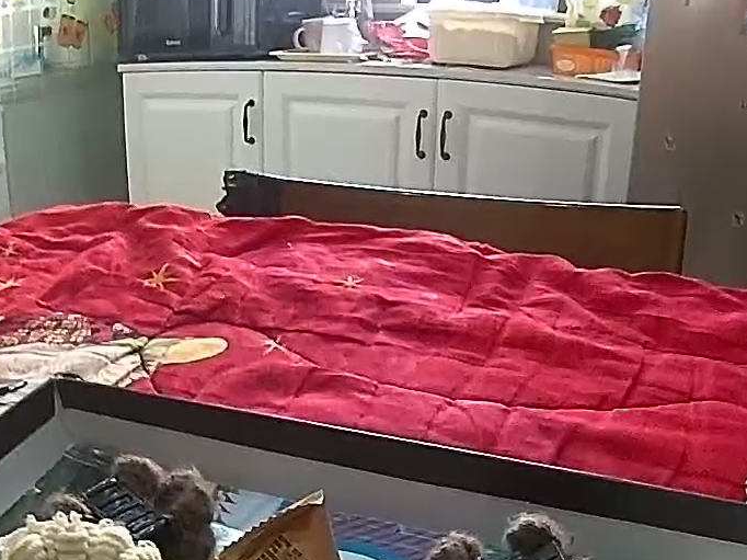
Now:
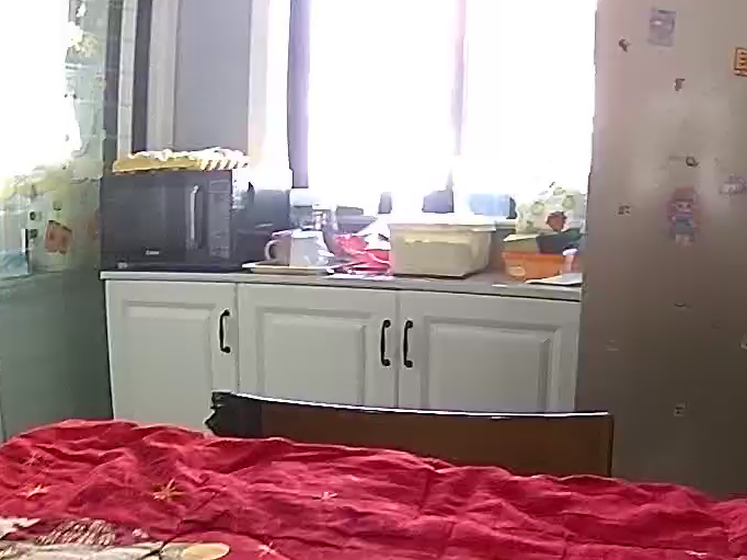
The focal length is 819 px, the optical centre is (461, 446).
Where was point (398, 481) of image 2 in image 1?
[438, 267]
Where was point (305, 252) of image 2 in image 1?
[337, 39]
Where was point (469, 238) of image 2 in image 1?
[515, 28]
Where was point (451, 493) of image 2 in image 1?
[502, 283]
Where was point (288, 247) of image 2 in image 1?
[319, 34]
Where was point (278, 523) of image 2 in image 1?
[290, 313]
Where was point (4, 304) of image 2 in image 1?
[15, 103]
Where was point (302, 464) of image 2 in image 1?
[323, 246]
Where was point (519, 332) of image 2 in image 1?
[566, 128]
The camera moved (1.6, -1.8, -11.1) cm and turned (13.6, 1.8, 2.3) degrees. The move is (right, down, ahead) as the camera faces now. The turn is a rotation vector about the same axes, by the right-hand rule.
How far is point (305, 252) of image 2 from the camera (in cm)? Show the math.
Same point in image 1: (337, 39)
Lens distortion: too large to triangulate
Depth by eye ≈ 208.1 cm
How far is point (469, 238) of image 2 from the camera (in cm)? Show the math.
Same point in image 1: (515, 28)
Lens distortion: too large to triangulate
Depth by eye ≈ 201.0 cm
